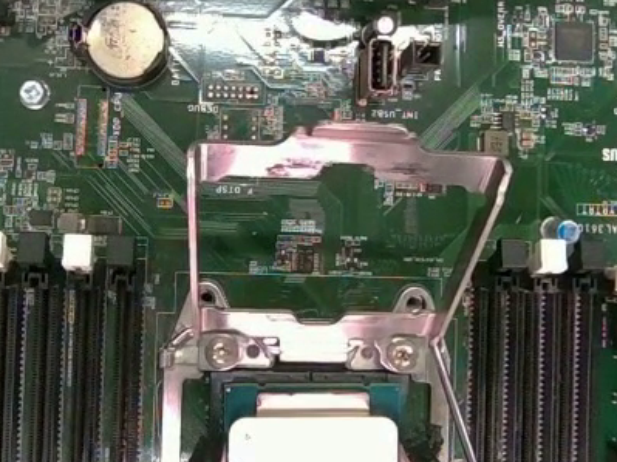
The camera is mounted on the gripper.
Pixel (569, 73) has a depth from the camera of 17.4 cm.
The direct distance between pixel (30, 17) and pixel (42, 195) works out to 4.7 cm.
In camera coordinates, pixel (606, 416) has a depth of 16.3 cm.
